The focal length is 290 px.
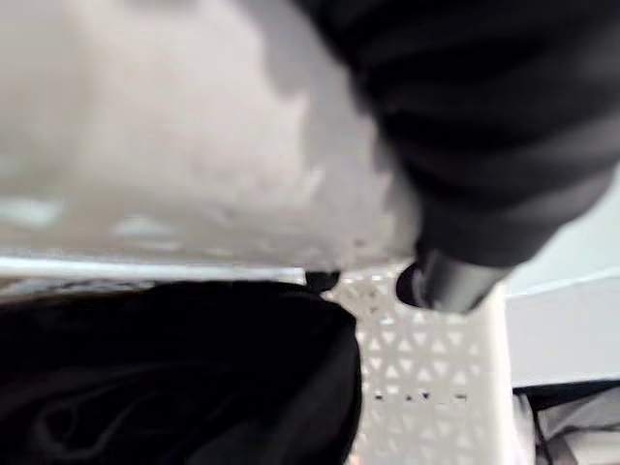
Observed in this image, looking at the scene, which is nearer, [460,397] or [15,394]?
[15,394]

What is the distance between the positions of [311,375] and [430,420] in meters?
0.107

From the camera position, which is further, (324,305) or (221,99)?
(324,305)

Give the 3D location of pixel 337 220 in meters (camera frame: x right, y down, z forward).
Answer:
(0.004, -0.004, 0.064)

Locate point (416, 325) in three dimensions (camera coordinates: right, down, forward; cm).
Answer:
(5.7, 5.0, 16.8)

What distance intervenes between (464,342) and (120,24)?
0.181 m

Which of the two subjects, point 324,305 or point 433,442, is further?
point 433,442

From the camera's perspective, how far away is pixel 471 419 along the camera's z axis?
6.04 inches

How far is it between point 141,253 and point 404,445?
6.93 inches

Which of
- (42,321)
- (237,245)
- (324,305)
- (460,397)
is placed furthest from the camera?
(460,397)

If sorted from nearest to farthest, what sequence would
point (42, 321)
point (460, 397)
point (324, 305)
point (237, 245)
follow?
point (237, 245)
point (42, 321)
point (324, 305)
point (460, 397)

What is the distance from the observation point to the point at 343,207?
6.1 cm

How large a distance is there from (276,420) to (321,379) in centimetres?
2.0

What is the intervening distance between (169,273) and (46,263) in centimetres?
3.5

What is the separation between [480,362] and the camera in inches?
6.11

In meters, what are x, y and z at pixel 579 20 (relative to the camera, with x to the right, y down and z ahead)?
(0.030, -0.025, 0.032)

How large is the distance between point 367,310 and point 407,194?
127mm

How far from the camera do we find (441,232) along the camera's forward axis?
0.060m

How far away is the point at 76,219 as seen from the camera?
43mm

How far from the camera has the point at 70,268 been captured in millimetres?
73

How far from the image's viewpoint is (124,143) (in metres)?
0.039

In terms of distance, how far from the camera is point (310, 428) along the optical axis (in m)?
0.088

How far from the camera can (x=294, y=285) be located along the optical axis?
12.3cm
